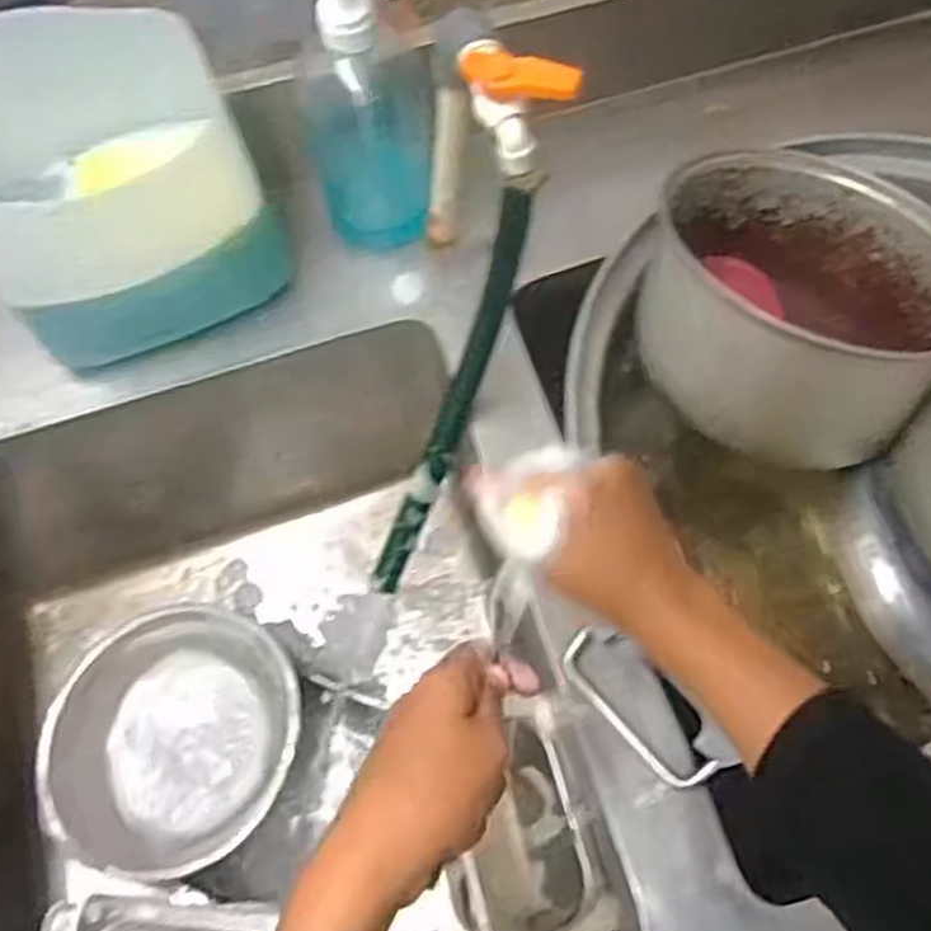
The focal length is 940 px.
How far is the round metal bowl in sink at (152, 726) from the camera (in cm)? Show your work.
Edge pixels: (167, 608), (167, 883)
Actual size ≈ 23.6 cm
Size in the image = 883 - 608 = 275 px
Depth = focal length × actual size / size in the image = 940 × 23.6 / 275 = 80.7 cm
